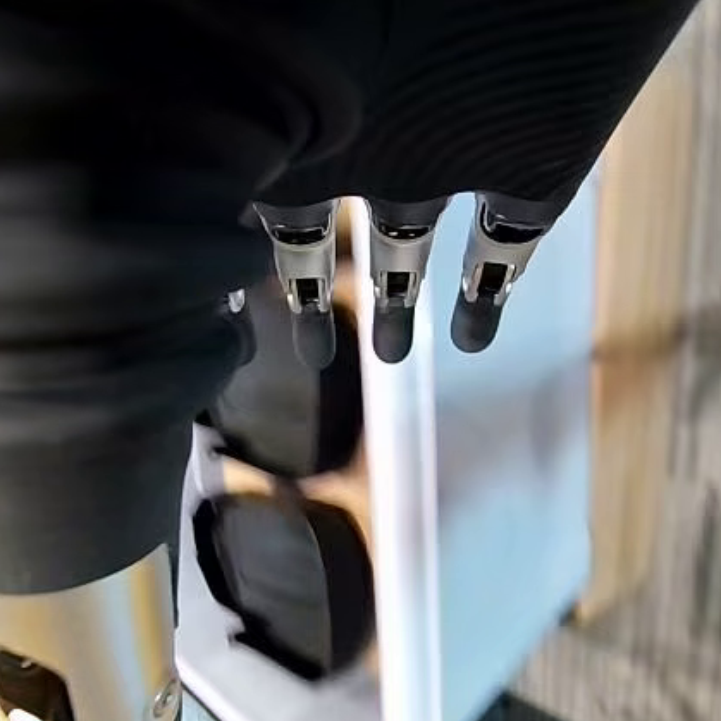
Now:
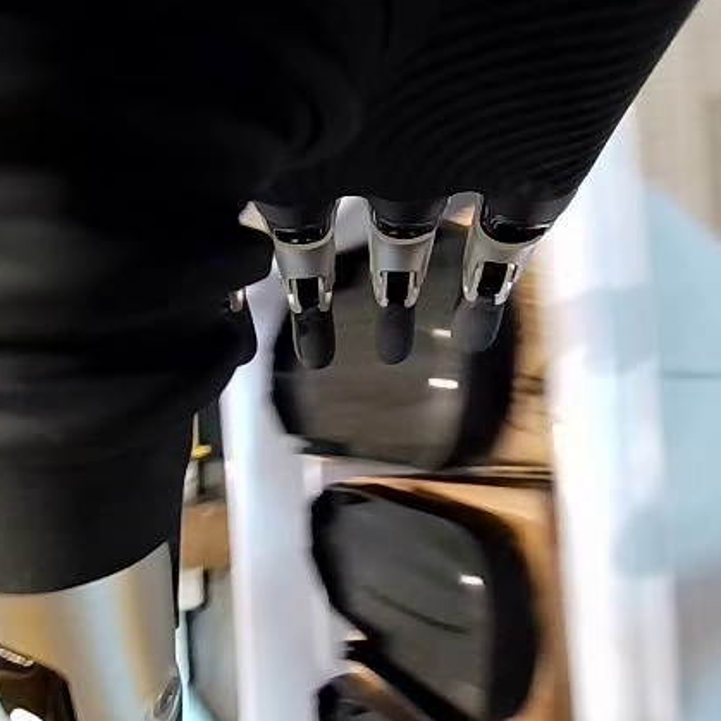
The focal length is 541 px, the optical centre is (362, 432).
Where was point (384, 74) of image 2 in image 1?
on the gripper
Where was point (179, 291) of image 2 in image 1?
on the gripper
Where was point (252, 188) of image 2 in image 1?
on the gripper
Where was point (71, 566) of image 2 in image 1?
on the gripper
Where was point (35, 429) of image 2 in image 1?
on the gripper
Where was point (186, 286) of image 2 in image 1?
on the gripper
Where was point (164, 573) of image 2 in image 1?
on the gripper
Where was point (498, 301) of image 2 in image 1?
on the gripper
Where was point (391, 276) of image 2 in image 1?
on the gripper
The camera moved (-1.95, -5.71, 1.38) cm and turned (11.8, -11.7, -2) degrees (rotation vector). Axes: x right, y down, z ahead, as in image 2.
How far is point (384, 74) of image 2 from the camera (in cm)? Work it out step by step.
In image 1: it moves with the camera, so can't triangulate
Estimated depth ≈ 6.0 cm
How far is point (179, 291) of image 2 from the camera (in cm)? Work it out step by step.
In image 1: it moves with the camera, so can't triangulate
Estimated depth ≈ 5.4 cm
